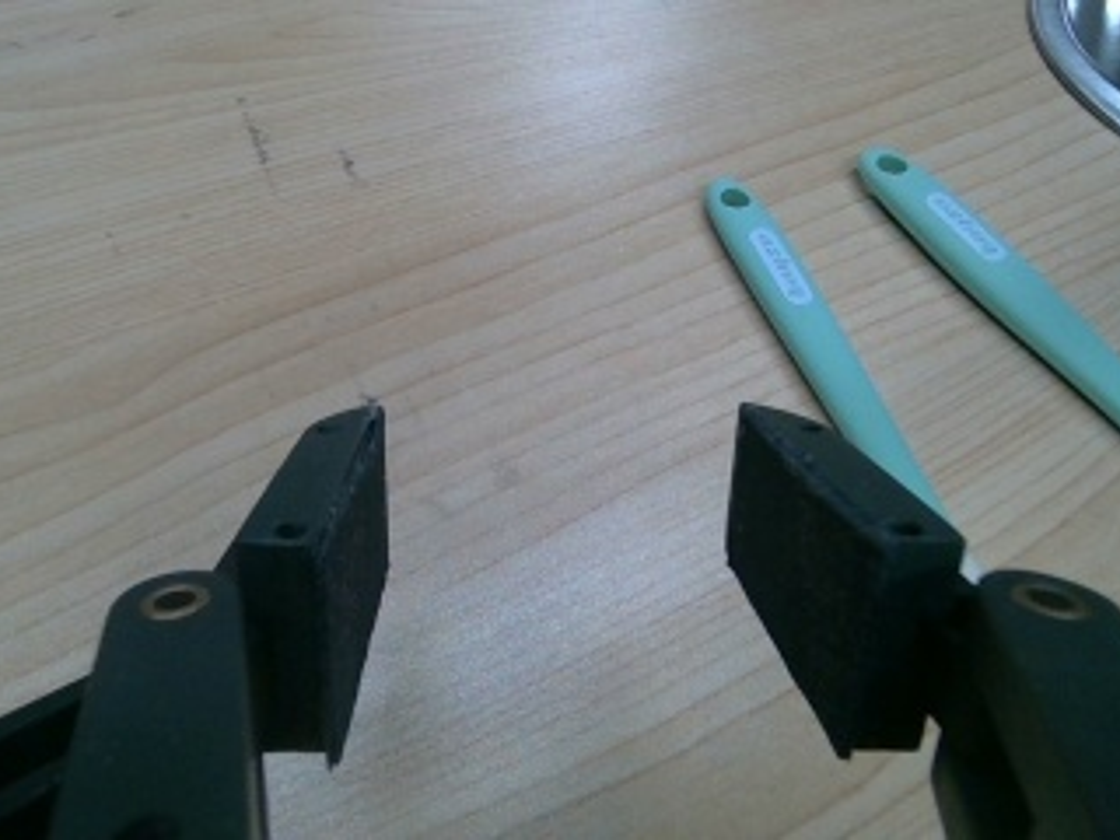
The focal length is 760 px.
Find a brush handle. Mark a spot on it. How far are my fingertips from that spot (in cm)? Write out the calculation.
Where the fingertips would meet: pixel (545, 470), depth ≈ 11.4 cm
Brush handle: pixel (806, 330), depth ≈ 17.4 cm
Forward = object depth - fingertip depth = 17.4 - 11.4 = 6.0 cm
Right of the fingertips ≈ 6.5 cm
Down from the fingertips ≈ -2.8 cm
Straight-line distance = √(forward² + right² + down²) = √(6.0² + 6.5² + (-2.8)²) = 9.3 cm
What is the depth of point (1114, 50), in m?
0.23
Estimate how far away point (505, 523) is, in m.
0.16
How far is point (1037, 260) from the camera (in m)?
0.20
